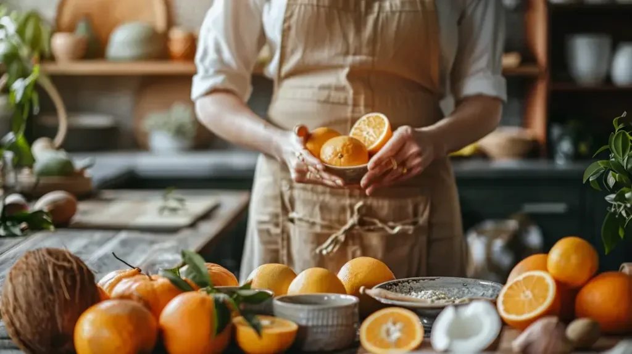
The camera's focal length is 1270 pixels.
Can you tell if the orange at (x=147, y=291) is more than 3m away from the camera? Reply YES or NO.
NO
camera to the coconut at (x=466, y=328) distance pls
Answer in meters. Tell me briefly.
Maybe 1.33m.
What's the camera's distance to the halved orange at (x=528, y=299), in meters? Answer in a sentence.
I'd say 1.44m.
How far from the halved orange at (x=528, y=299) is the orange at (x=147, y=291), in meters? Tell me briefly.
About 0.43m apart.
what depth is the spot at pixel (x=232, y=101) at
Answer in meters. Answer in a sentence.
The spot at pixel (x=232, y=101) sits about 2.27m away.
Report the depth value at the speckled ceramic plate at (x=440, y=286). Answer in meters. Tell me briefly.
Close to 1.56m.
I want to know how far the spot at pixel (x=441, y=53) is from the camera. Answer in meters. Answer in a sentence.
The camera is 2.26m from the spot at pixel (x=441, y=53).
